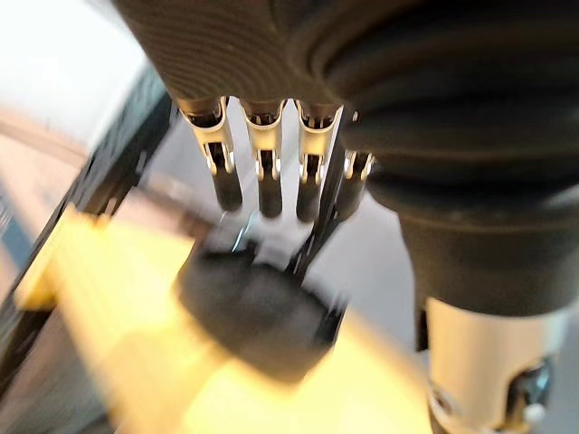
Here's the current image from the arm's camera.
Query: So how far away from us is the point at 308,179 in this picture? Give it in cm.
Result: Roughly 16.5 cm.
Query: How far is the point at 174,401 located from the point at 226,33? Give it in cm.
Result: I get 18.2 cm.
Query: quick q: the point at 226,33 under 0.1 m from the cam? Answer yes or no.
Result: yes
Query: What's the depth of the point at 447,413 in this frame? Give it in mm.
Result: Roughly 68 mm from the viewpoint.
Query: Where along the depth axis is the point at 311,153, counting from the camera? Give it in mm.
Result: It's 148 mm away.
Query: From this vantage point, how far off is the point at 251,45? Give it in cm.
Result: Its depth is about 6.7 cm.
